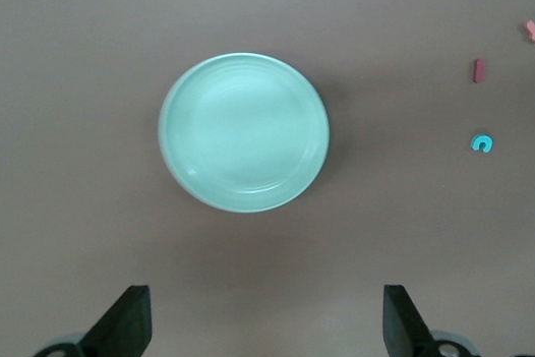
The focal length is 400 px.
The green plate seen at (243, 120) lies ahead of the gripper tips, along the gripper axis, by thirty-two centimetres.
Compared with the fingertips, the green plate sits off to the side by five centimetres to the left.
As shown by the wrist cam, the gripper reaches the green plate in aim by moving up.
